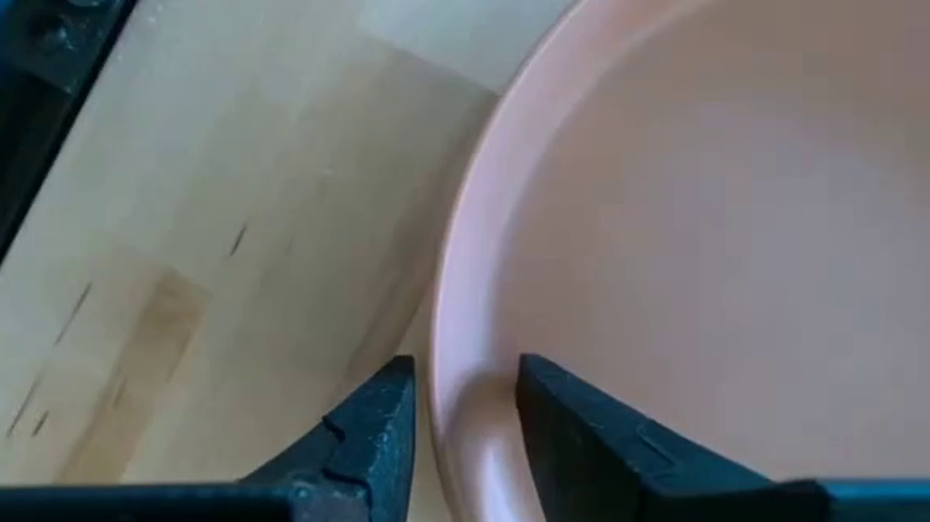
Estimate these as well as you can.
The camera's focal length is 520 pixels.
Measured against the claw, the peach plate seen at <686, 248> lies right.
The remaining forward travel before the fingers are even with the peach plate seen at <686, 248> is 0.7 centimeters.
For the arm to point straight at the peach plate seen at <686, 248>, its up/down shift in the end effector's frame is 2.6 centimeters up.
